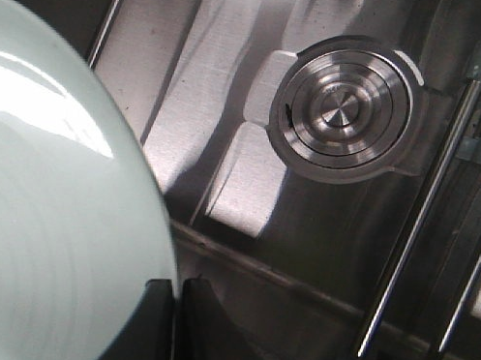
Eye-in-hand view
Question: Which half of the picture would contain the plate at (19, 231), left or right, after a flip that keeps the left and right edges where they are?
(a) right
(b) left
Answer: b

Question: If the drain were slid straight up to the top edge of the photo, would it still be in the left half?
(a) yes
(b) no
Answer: b

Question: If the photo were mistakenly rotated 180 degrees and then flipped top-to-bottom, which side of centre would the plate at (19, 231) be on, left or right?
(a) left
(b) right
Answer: b

